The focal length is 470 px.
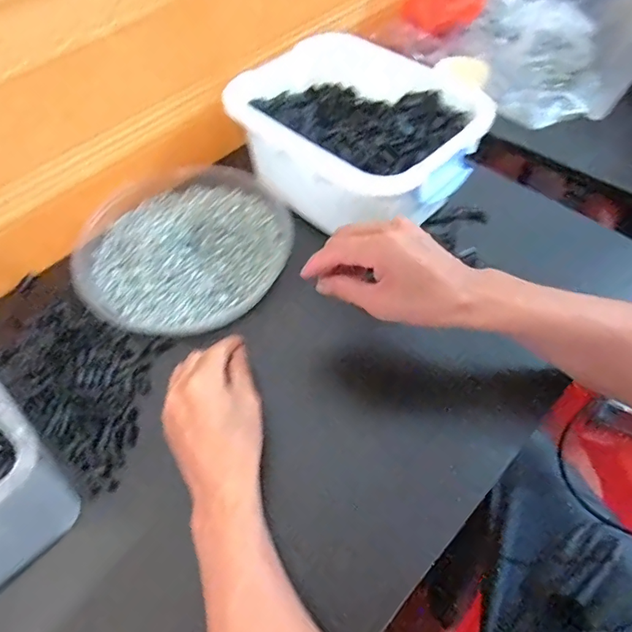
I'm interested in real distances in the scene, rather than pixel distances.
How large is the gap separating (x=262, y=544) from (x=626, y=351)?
1.011 ft

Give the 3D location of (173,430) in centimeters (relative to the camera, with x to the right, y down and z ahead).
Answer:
(-11.3, 9.1, 36.5)

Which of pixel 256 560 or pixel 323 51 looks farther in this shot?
pixel 323 51

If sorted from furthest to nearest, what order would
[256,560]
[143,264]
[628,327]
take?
[143,264] > [628,327] > [256,560]

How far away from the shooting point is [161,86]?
2.021 feet

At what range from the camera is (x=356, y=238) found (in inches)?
14.13

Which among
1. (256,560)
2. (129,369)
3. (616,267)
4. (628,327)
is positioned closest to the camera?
(256,560)

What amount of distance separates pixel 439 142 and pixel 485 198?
10.6 centimetres

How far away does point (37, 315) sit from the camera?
49.1 cm

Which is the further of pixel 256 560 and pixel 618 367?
pixel 618 367

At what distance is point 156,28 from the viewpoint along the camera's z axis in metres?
0.576

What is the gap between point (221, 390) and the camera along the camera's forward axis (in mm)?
370

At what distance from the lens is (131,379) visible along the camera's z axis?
0.442 metres

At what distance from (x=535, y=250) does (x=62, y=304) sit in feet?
1.805

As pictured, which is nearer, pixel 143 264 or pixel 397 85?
pixel 143 264

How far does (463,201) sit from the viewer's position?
56.2cm

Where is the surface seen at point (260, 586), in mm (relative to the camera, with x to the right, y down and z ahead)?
(-37, 181, 309)

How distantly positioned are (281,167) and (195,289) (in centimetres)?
16.2

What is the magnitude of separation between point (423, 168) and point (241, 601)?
0.384 m

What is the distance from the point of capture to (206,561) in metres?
0.324

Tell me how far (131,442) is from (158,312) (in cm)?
12.9

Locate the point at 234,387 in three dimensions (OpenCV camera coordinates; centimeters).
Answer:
(-6.8, 5.9, 38.4)

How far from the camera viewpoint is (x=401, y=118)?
513mm
